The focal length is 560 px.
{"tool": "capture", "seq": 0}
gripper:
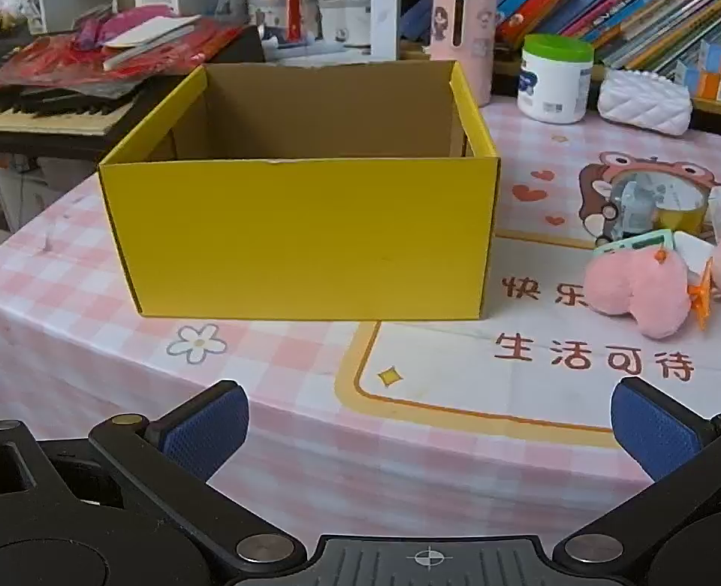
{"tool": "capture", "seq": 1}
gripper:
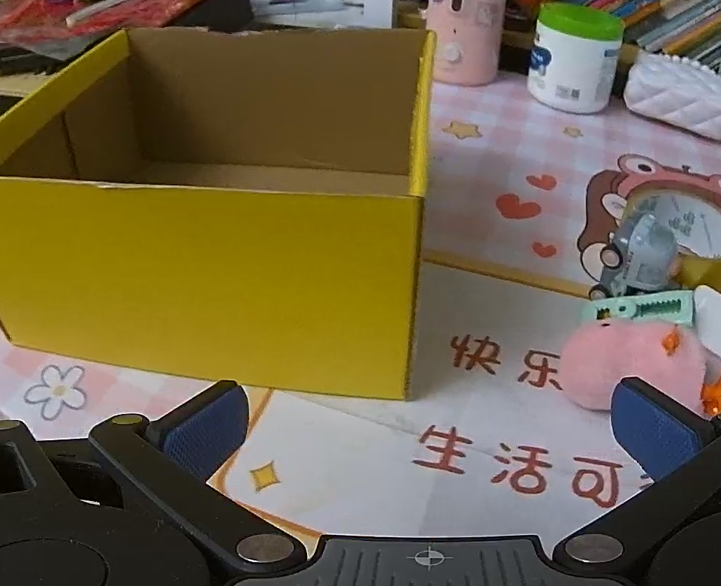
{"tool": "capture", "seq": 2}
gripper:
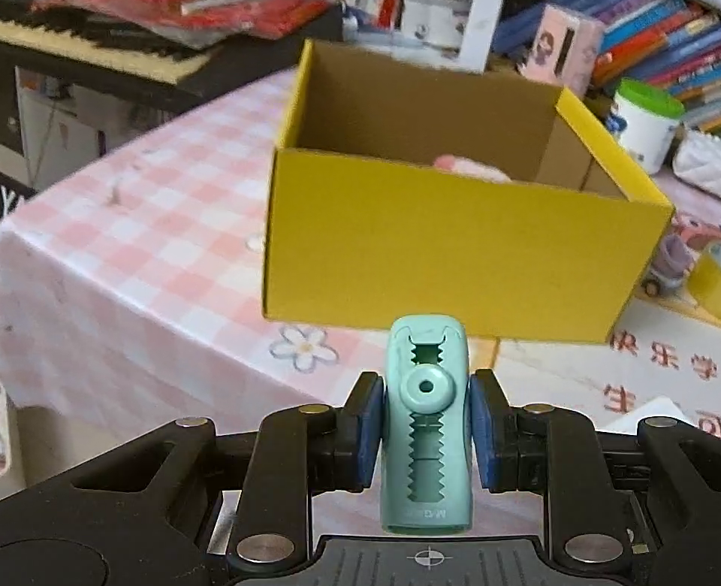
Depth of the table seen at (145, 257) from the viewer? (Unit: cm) 37.7 cm
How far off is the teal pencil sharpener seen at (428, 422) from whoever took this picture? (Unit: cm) 13.3 cm
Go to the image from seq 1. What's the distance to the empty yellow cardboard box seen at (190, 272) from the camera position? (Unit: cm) 23.2 cm
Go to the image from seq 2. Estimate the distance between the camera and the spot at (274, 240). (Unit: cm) 31.3 cm
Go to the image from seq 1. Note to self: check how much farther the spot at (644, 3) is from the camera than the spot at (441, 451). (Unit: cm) 30.8 cm
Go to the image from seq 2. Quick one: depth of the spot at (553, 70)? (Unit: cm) 62.0 cm
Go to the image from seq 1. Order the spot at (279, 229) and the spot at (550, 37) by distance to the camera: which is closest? the spot at (279, 229)
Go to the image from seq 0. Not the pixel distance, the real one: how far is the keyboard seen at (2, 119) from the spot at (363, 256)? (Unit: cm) 72.4 cm
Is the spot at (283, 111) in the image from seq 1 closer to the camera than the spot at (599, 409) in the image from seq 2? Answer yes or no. no
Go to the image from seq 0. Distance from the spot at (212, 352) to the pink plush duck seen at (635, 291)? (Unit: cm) 28.2 cm
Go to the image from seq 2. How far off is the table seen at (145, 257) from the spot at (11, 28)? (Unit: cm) 65.8 cm
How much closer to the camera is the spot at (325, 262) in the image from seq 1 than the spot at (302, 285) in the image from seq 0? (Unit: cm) 14.1 cm
